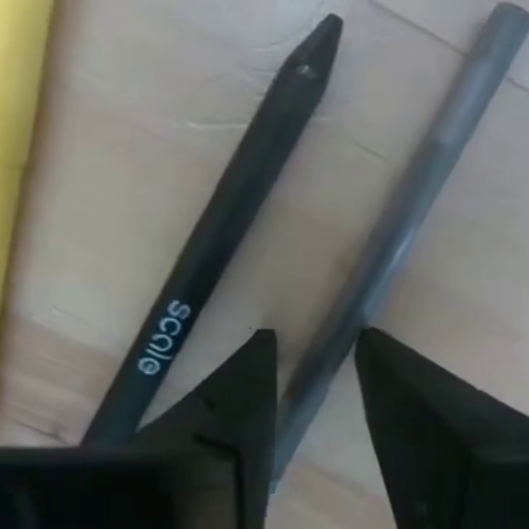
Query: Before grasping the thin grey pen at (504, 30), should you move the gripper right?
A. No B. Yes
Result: B
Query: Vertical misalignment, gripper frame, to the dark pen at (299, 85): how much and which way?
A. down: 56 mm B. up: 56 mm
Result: B
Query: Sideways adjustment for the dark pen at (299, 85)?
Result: left: 7 mm
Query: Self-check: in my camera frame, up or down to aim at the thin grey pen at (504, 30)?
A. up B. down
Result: A
